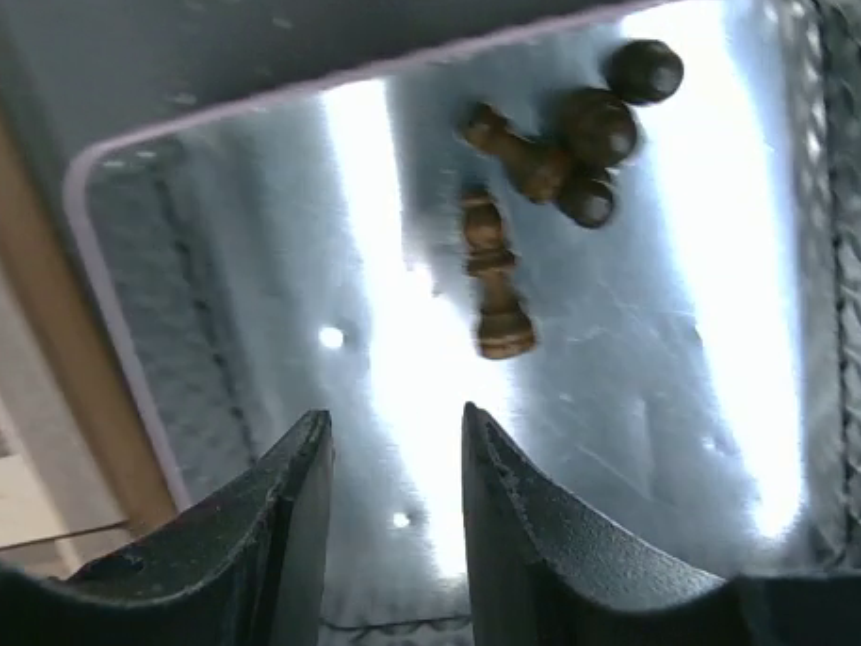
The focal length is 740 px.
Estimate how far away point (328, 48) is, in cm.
18.8
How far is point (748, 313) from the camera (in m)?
0.198
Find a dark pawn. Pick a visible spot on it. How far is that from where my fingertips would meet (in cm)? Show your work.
Where the fingertips would meet: pixel (397, 423), depth ~ 14.9 cm
Dark pawn: pixel (645, 72), depth ~ 15.7 cm
Forward = object depth - fingertip depth = 15.7 - 14.9 = 0.8 cm
Right of the fingertips ~ 5.2 cm
Down from the fingertips ~ -7.3 cm
Total distance = sqrt(forward**2 + right**2 + down**2) = sqrt(0.8**2 + 5.2**2 + (-7.3)**2) = 9.0 cm
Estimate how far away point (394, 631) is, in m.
0.245
